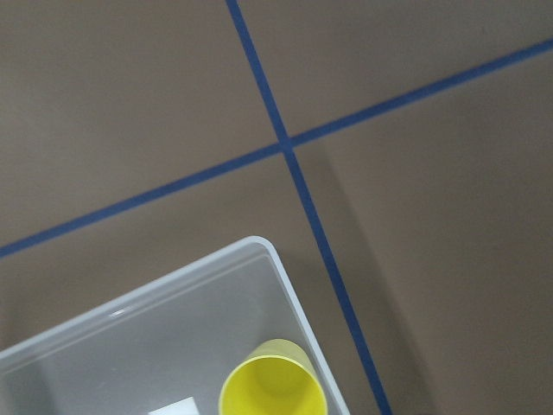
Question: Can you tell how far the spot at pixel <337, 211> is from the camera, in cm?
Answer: 36.7

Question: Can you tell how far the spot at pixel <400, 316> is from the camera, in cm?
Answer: 35.9

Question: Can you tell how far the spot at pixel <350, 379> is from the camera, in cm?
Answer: 35.9

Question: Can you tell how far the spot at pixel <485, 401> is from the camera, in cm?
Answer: 34.9

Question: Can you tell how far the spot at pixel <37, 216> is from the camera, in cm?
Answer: 38.7

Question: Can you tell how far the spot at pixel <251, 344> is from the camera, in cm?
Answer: 36.6

